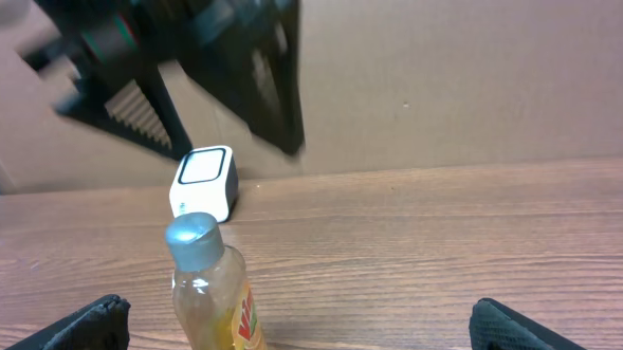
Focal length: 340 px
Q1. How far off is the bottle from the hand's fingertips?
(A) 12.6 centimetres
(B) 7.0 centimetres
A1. A

